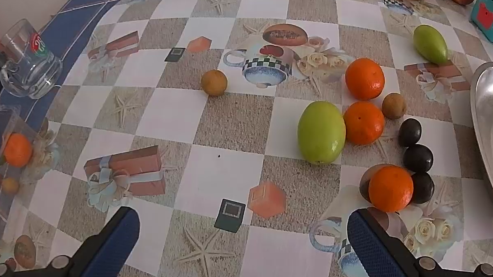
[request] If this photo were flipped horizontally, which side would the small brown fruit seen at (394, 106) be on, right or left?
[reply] left
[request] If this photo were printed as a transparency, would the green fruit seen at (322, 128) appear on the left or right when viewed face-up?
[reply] right
